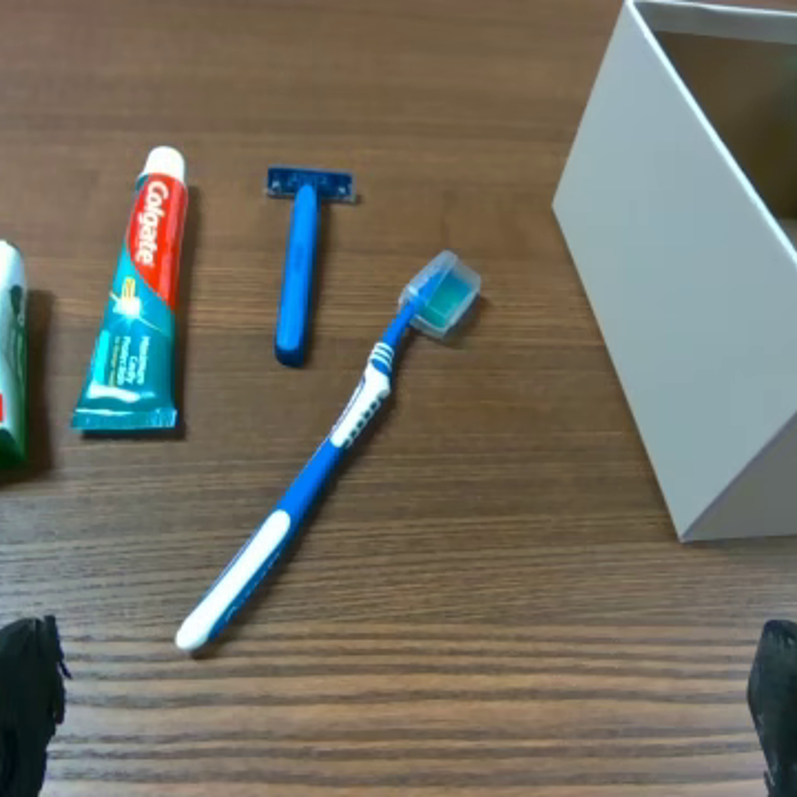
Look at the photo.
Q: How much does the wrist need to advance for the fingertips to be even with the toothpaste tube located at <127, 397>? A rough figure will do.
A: 15 centimetres
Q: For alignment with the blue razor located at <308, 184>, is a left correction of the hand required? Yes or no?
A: yes
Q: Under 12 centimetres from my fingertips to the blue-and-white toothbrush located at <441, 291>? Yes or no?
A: no
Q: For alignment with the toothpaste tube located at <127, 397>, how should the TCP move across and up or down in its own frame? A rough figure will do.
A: left by 10 centimetres, then down by 4 centimetres
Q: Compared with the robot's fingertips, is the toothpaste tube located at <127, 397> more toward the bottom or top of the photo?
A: top
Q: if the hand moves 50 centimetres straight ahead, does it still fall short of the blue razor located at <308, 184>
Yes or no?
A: no
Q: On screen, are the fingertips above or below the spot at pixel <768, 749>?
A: above
